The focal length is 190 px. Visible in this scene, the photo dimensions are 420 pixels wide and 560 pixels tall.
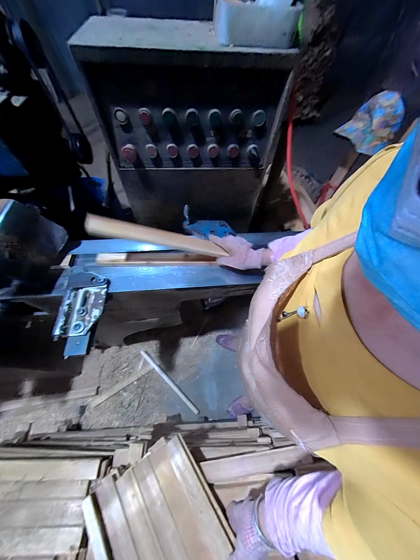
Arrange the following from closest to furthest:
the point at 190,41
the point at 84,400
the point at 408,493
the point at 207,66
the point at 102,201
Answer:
1. the point at 408,493
2. the point at 207,66
3. the point at 190,41
4. the point at 84,400
5. the point at 102,201

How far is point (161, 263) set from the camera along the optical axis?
640 mm

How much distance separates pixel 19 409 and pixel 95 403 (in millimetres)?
430

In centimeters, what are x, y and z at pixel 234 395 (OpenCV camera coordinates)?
(14.7, 68.7, 113.3)

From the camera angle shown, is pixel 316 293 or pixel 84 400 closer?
pixel 316 293

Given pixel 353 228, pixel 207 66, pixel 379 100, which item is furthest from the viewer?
pixel 379 100

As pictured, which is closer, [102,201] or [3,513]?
[3,513]

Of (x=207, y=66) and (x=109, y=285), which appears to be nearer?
(x=207, y=66)

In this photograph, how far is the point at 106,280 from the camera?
604mm

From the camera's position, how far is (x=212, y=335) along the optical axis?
130.8 centimetres

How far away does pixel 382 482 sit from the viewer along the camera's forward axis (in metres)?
0.150

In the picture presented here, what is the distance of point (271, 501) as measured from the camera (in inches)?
14.30

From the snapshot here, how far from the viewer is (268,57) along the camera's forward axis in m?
0.387

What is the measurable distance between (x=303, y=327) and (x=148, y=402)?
1.207 meters

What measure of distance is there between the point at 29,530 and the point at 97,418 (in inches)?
26.32

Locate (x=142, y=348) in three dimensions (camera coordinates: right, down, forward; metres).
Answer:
(-0.439, 0.448, 1.243)

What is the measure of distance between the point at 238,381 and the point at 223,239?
92.6cm

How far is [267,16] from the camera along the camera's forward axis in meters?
0.357

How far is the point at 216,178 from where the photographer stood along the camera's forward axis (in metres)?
0.587

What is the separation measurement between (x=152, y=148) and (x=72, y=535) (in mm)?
983

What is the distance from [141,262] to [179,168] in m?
0.310

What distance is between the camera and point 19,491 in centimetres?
49.6

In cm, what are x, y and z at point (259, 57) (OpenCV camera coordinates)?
(9.9, -44.9, 38.4)
